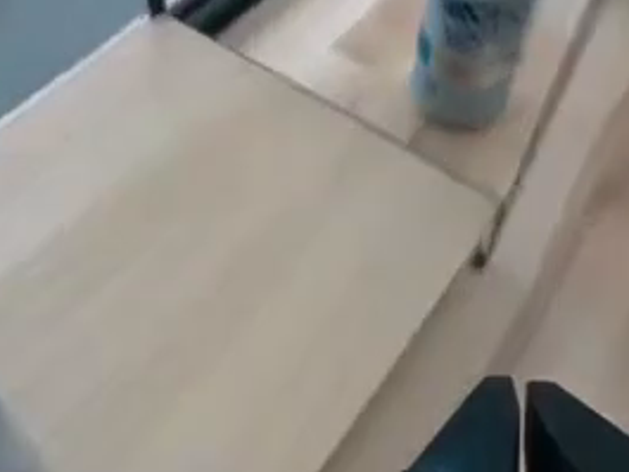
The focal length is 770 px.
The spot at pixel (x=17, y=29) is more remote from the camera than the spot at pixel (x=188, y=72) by 1.284 m.
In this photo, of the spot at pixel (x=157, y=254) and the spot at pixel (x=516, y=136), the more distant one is the spot at pixel (x=516, y=136).
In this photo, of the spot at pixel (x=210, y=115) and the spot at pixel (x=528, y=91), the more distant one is the spot at pixel (x=528, y=91).
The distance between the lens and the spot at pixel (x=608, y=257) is 0.385 m.
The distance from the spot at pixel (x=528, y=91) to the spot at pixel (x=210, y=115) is 0.196 m.
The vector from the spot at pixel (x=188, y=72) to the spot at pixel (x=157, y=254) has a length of 0.102 m.
